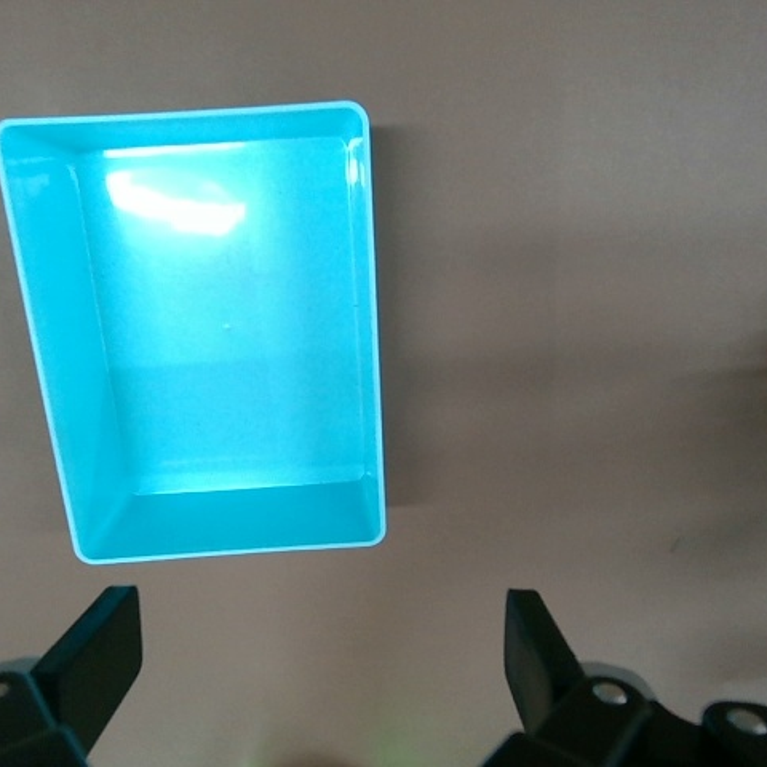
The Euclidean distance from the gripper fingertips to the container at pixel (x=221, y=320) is 0.402 m.
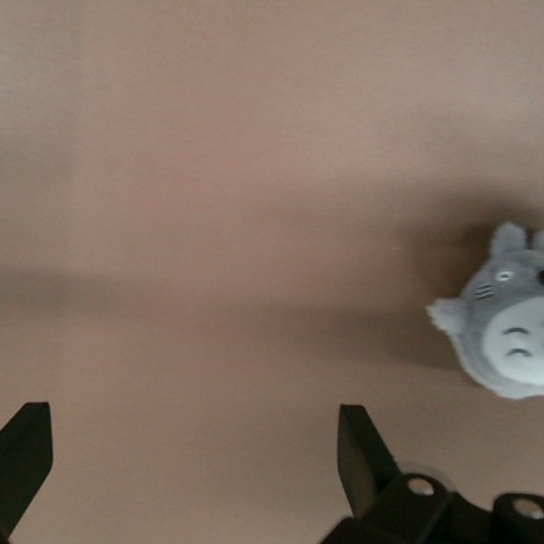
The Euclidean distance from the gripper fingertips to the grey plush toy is 0.227 m.
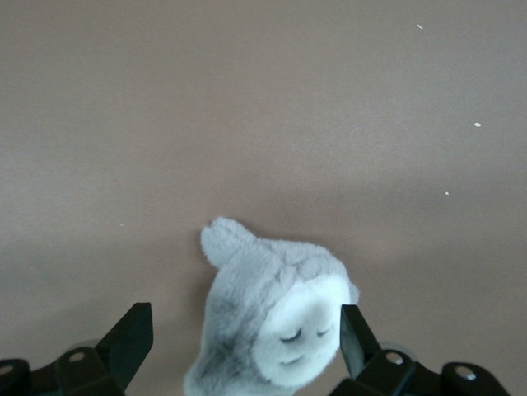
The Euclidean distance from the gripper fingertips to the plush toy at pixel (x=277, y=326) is 0.025 m.
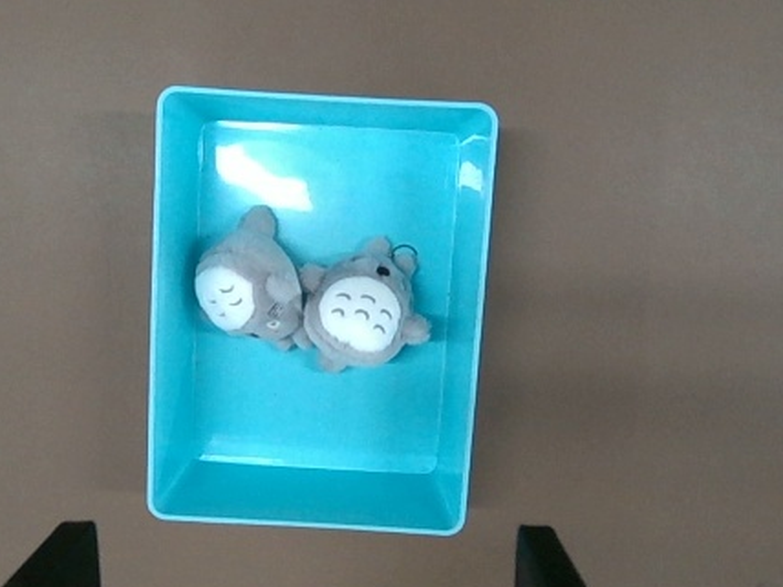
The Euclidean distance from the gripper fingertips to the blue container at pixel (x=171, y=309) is 0.413 m.
